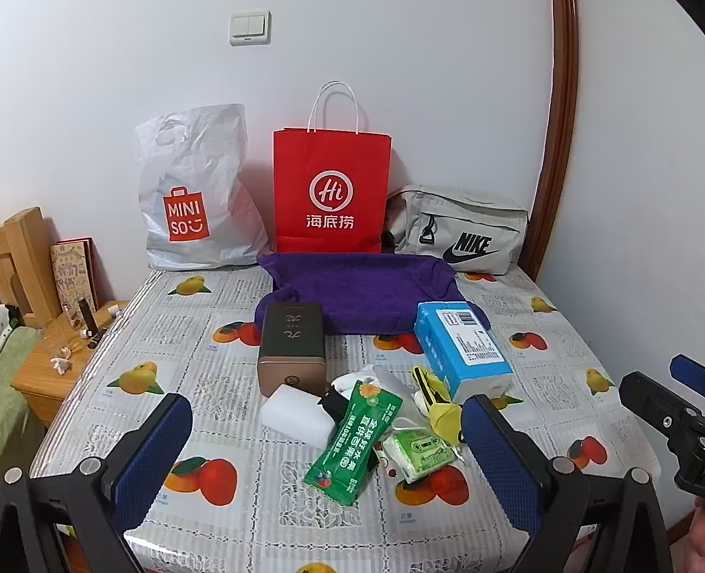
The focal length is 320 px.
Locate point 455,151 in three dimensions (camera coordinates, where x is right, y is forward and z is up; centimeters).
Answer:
(26.0, 72.9, 33.9)

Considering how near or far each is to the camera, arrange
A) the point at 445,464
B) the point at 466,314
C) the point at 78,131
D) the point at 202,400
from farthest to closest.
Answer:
the point at 78,131
the point at 466,314
the point at 202,400
the point at 445,464

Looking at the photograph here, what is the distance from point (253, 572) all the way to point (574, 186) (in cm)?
100.9

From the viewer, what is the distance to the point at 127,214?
67.3 centimetres

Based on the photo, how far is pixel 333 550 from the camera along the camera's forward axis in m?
0.219

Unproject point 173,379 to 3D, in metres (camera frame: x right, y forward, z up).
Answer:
(-0.236, 0.367, -0.122)

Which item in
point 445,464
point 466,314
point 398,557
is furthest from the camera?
point 466,314

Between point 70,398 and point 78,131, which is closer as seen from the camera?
point 70,398

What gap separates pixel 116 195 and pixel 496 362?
2.945ft

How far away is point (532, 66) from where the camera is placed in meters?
0.617

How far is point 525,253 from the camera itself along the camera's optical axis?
886mm

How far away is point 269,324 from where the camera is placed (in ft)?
1.312

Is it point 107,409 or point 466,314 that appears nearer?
point 107,409

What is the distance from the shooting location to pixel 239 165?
525 mm

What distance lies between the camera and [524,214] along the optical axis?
2.318 ft

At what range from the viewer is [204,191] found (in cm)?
50.4

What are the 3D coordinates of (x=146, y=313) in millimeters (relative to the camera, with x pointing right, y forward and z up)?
(-355, 474, -43)

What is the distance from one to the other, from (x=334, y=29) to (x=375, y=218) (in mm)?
452

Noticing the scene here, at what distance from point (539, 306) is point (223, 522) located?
703mm

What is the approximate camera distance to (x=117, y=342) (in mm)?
404

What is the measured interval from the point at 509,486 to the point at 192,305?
0.548 meters

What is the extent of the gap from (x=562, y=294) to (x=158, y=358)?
954 millimetres

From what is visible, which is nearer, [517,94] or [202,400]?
[202,400]
